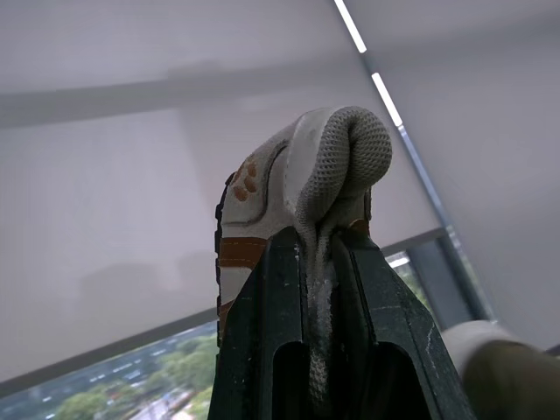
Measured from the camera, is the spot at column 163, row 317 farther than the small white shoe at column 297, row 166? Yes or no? yes
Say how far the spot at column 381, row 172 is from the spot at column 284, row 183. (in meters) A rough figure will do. 0.03
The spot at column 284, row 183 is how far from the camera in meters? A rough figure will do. 0.10
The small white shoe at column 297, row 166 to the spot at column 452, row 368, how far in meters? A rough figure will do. 0.06
